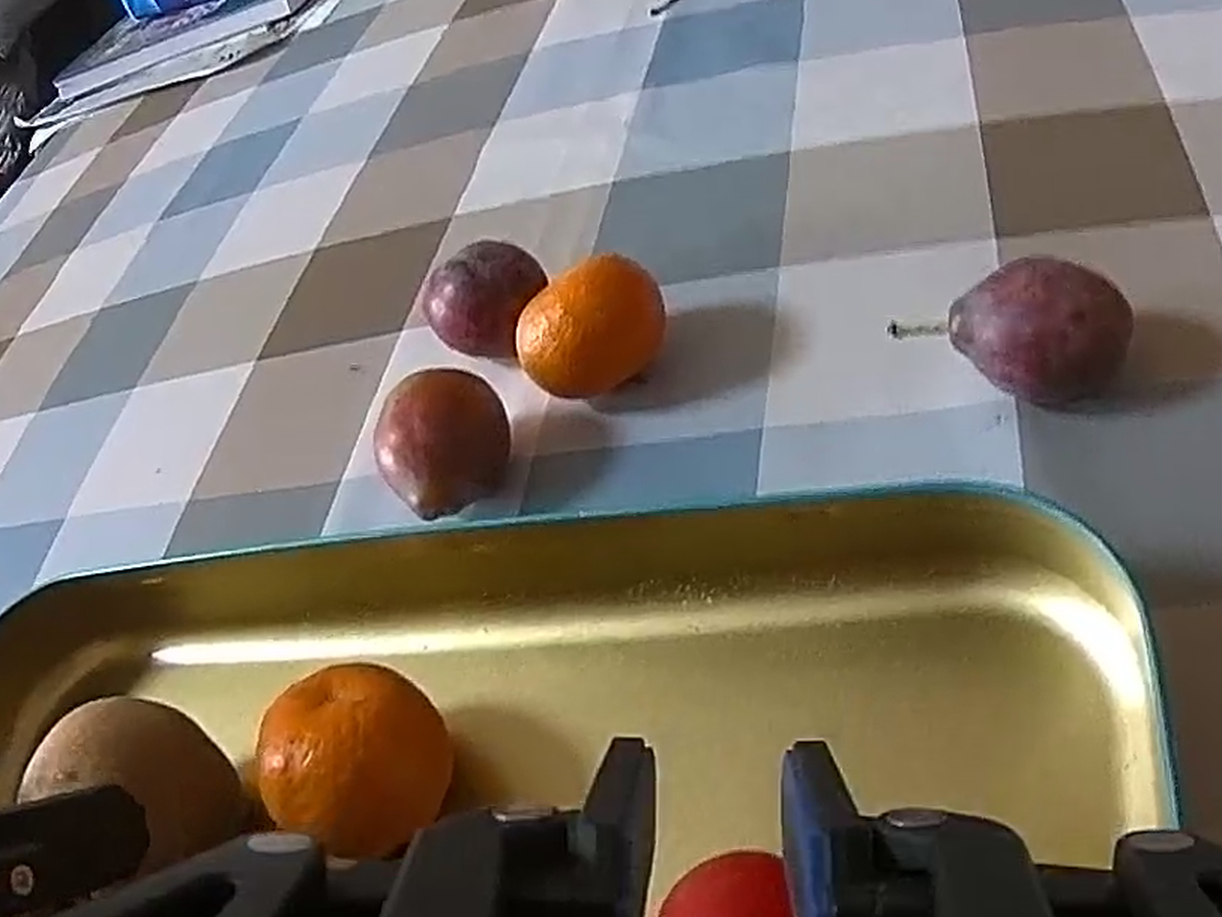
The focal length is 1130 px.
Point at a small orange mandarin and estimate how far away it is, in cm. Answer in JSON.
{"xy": [598, 323], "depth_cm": 28.2}
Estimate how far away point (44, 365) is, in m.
0.43
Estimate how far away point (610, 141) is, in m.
0.40
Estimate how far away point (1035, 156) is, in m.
0.33
